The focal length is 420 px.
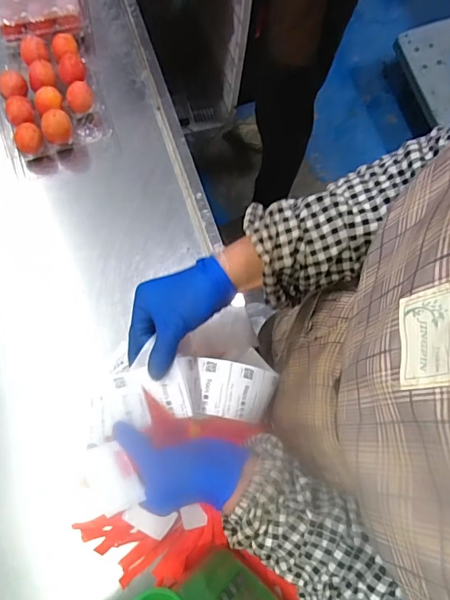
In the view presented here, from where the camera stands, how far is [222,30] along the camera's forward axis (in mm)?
1486

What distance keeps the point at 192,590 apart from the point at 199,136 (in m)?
1.537

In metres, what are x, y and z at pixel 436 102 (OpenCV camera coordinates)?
(0.689, -0.625, 1.655)

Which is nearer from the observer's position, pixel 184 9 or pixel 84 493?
pixel 84 493

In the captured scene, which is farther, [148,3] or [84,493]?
[148,3]

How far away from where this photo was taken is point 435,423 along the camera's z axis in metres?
0.221

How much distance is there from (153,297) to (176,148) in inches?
13.42

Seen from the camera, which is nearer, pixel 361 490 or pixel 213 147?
pixel 361 490

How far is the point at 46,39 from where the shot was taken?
2.345ft

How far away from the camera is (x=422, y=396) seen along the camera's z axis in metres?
0.232

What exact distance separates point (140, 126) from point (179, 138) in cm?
7.1

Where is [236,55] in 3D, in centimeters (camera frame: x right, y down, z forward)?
(1.9, -74.2, 151.7)

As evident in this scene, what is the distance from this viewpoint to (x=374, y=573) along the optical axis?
0.966 ft

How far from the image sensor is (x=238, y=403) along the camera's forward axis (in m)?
0.444

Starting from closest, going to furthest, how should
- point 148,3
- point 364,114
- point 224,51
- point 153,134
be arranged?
point 153,134
point 148,3
point 224,51
point 364,114

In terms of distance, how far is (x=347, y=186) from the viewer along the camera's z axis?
42.6 centimetres

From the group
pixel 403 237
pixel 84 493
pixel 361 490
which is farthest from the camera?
pixel 84 493

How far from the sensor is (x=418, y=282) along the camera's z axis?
255 millimetres

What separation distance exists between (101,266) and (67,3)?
409 millimetres

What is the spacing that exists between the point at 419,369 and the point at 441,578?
110 millimetres

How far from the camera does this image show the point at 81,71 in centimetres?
70.1

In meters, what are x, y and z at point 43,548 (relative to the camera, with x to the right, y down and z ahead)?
(-0.231, 0.316, 0.463)

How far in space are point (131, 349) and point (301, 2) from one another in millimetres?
829
